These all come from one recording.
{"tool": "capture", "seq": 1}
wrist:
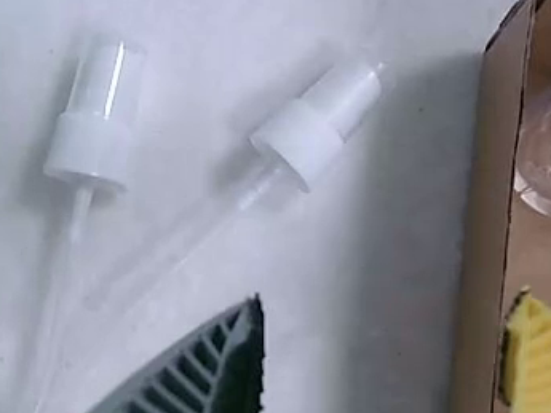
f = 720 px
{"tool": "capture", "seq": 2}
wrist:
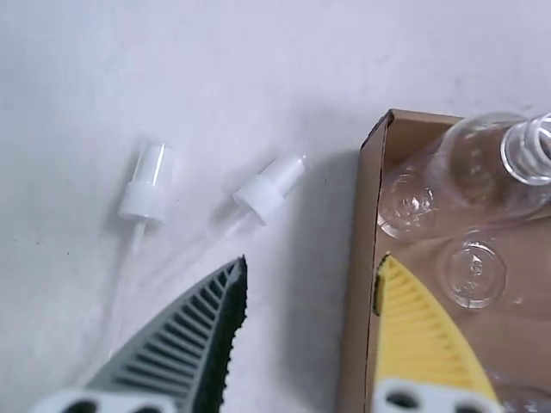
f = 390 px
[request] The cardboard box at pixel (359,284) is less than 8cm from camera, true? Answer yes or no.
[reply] no
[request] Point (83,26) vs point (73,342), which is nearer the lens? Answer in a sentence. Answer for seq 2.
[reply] Point (73,342) is the nearer one.
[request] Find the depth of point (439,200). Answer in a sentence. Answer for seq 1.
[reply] Point (439,200) sits about 22.4cm away.
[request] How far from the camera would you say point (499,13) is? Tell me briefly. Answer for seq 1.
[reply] 23.4cm or so.
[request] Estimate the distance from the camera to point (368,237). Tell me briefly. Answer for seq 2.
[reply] Depth: 18.8cm.
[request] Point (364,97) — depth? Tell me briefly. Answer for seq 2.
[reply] Looks like 24.4cm.
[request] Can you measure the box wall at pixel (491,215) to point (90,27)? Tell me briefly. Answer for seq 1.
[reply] About 13.6cm.
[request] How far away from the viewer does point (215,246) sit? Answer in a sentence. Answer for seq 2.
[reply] It's 21.4cm away.
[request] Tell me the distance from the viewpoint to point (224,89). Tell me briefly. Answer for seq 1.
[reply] Looks like 22.7cm.
